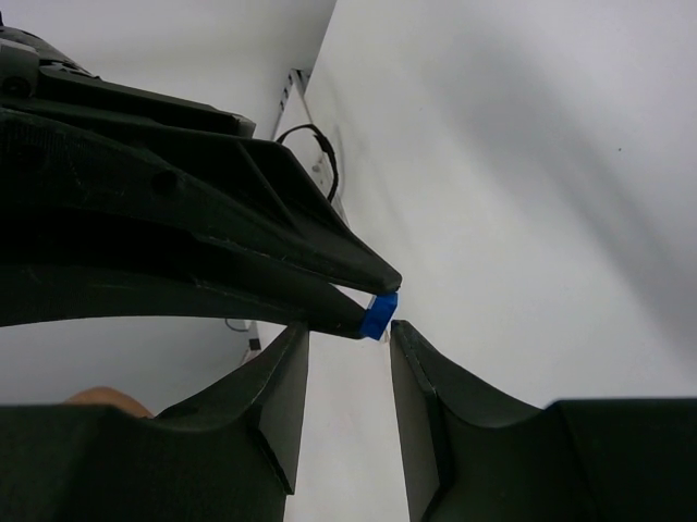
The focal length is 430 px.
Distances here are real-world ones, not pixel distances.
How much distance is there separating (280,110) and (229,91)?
0.108 m

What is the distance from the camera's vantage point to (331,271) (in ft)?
0.466

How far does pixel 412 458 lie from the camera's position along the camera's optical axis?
0.336ft

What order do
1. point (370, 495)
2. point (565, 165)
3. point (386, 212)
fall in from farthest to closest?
1. point (370, 495)
2. point (386, 212)
3. point (565, 165)

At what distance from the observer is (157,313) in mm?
143

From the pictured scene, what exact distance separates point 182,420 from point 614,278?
299mm

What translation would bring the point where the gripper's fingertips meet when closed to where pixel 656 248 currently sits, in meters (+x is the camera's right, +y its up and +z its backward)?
(0.189, 0.033, -0.115)

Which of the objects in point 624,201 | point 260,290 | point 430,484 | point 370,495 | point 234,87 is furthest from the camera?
point 234,87

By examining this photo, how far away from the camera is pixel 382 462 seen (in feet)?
1.784

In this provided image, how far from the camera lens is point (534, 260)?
0.343 metres

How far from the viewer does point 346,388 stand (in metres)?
0.629

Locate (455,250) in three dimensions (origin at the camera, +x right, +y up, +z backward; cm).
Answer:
(9.8, 1.6, -42.4)

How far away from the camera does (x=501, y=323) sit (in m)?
0.375

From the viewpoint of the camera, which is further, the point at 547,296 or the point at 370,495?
the point at 370,495

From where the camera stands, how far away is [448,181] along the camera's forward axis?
1.416 feet

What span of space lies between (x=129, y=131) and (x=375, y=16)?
51.5 centimetres

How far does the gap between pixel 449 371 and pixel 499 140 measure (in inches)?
12.76

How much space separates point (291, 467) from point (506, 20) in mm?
391

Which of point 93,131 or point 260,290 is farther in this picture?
point 260,290

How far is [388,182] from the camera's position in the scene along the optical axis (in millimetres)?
529

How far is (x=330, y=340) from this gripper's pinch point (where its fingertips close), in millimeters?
538

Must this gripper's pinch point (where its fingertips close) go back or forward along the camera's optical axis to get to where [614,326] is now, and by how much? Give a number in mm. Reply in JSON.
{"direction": "forward", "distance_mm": 138}

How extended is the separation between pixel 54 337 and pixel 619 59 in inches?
50.75

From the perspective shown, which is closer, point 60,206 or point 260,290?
point 60,206

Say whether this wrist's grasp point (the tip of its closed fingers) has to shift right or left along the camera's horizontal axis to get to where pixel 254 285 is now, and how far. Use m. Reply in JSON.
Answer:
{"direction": "left", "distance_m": 0.033}

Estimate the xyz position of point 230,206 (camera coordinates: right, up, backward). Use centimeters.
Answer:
(-3.9, 1.9, -13.1)

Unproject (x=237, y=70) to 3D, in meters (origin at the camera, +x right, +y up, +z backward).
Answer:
(-0.222, 0.367, -0.796)
